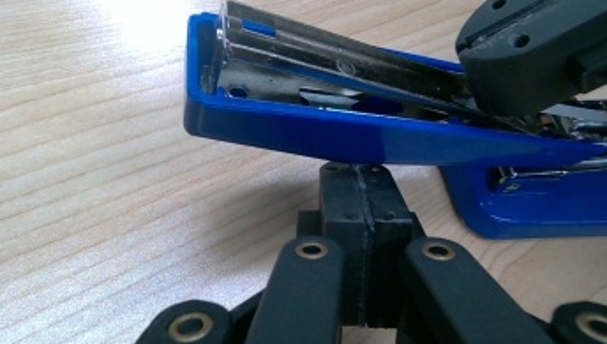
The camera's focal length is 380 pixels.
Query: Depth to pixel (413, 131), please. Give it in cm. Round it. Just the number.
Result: 8
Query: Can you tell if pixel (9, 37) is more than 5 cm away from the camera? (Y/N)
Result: Y
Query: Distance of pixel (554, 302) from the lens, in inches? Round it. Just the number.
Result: 4
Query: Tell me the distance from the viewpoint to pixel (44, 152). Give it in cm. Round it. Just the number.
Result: 11
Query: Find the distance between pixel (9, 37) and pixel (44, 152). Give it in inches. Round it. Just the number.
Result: 2
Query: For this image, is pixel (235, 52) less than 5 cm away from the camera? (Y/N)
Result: N
